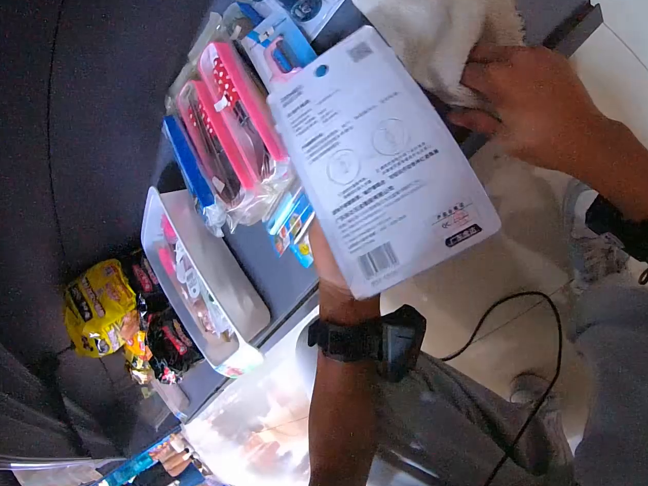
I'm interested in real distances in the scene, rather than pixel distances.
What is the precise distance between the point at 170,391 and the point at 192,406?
15.5cm

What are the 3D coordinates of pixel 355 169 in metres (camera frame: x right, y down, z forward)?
(0.018, -0.044, 0.186)

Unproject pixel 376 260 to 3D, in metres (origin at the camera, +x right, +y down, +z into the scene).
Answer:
(0.030, 0.010, 0.179)

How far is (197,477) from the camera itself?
3.156 m

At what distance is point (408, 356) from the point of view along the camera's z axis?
264 millimetres

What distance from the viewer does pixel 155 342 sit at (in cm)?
56.2

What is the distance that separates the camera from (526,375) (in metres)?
0.445

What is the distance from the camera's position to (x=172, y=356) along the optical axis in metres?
0.567

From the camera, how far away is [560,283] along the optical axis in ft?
1.206

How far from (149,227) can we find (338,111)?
52.3cm

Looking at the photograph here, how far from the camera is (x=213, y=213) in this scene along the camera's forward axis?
14.33 inches

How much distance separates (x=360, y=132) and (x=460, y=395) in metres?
0.359

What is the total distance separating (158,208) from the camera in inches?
20.38

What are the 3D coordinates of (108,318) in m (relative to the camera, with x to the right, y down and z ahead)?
(-0.440, 0.148, 0.521)

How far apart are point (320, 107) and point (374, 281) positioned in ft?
0.390

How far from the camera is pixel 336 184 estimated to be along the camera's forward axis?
193 mm
